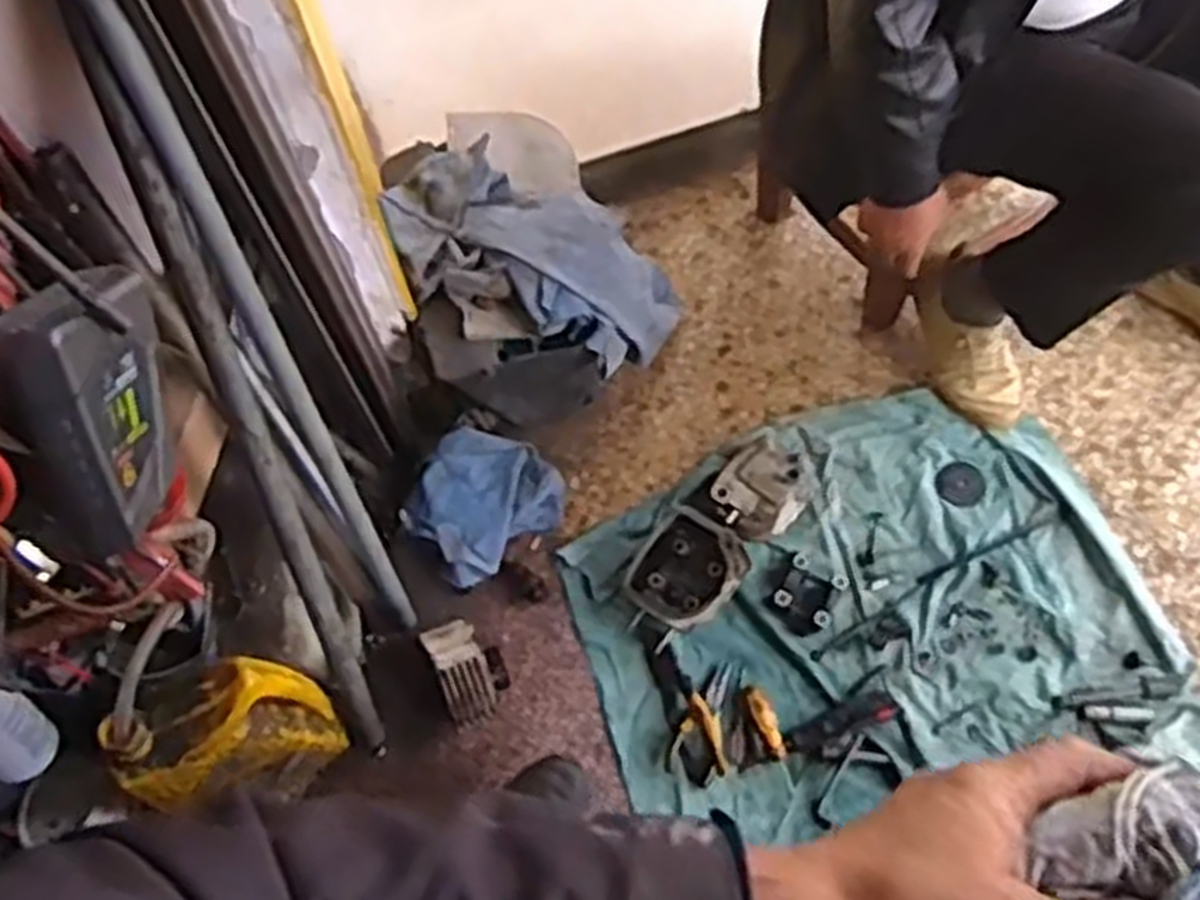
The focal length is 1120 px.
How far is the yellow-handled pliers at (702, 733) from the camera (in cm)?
138.1
